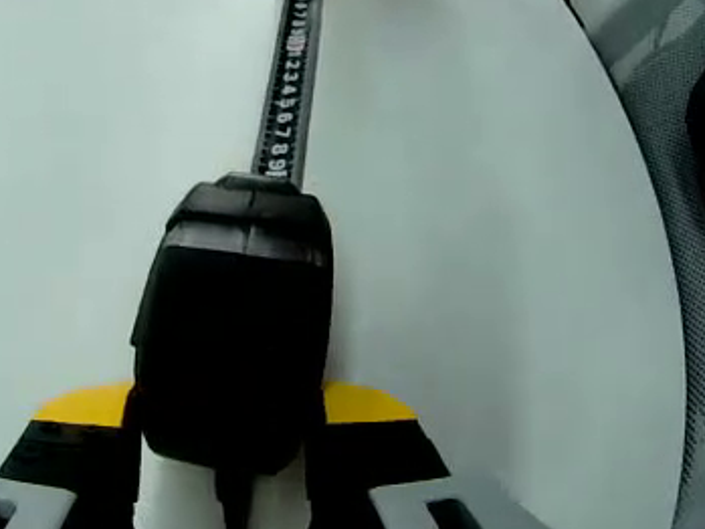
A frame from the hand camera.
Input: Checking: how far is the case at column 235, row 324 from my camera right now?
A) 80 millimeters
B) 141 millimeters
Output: A
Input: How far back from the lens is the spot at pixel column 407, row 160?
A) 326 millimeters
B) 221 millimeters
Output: B
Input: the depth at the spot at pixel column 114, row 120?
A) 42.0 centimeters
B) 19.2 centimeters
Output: B
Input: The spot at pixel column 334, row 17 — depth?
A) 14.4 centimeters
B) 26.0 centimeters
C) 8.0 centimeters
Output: B
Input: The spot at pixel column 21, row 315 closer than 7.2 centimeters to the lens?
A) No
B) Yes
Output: A
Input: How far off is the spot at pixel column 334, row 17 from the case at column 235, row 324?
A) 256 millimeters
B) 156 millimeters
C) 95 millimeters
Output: A
